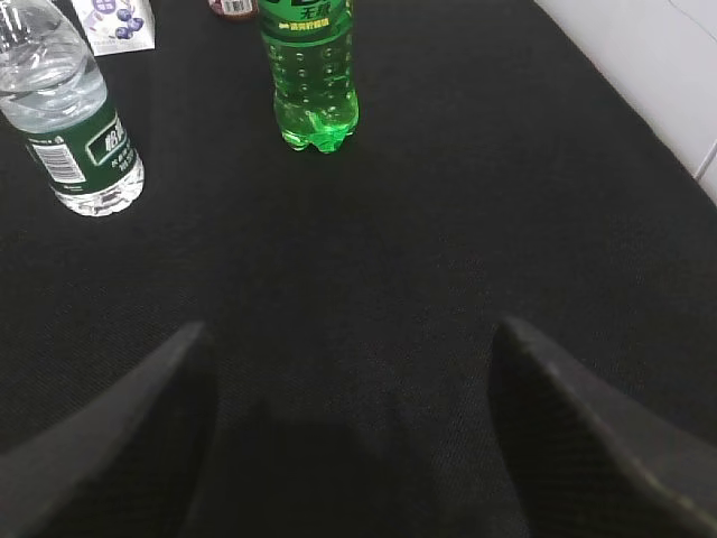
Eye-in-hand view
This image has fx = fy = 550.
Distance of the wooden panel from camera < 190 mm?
Not in this picture.
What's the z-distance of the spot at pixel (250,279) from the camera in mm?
330 mm.
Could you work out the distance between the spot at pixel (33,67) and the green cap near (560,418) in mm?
No green cap in view.
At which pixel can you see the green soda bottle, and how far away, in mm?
(308,74), 339 mm
